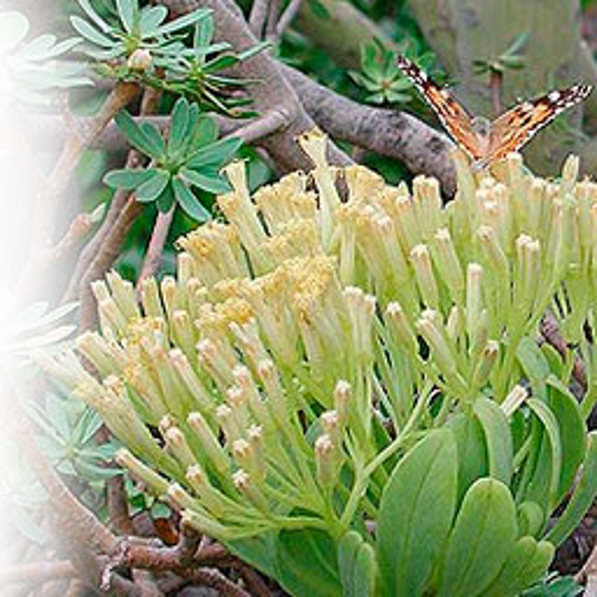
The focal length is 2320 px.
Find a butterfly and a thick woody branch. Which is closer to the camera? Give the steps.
Butterfly: at (497, 129), depth ≈ 60.5 cm
Thick woody branch: at (376, 129), depth ≈ 79.5 cm
Compare the depths: 60.5 < 79.5
Closer to the camera: butterfly
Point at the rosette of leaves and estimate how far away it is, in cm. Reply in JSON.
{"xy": [176, 159], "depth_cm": 66.6}
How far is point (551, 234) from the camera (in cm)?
54.8
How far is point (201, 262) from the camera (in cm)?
55.4
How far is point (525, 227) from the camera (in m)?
0.551
